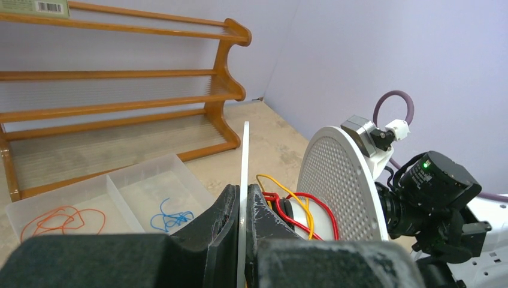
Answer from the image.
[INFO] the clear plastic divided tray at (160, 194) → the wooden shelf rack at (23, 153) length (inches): 11.2
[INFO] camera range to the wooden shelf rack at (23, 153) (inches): 20.4
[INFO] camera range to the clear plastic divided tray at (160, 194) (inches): 21.8
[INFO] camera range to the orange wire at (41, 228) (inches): 16.6
